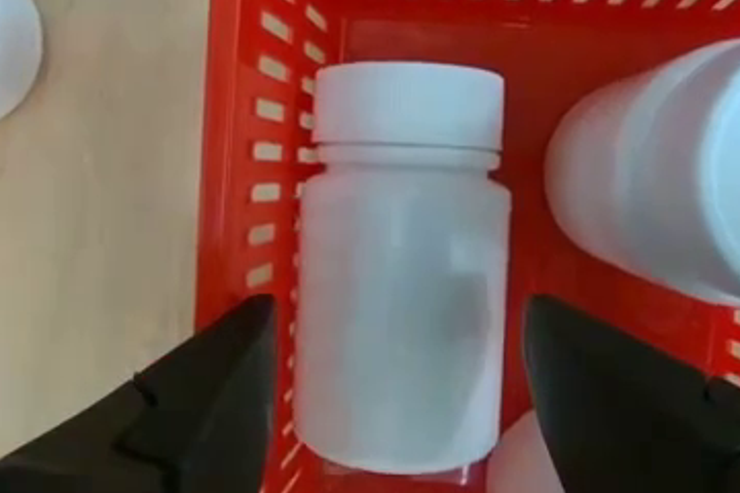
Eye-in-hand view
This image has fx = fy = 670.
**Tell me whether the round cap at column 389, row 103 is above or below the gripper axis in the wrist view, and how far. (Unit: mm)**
Estimate: 33 millimeters up.

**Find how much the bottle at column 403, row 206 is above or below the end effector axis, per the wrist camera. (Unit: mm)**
I'd say 17 millimeters up.

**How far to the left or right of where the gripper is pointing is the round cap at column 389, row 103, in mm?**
4 millimeters to the left, roughly.

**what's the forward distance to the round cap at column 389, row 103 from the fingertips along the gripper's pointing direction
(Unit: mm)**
Around 16 millimeters forward.

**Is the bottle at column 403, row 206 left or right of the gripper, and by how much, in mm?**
From here, 2 millimeters to the left.

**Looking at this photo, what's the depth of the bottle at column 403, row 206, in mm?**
Estimated at 113 millimeters.

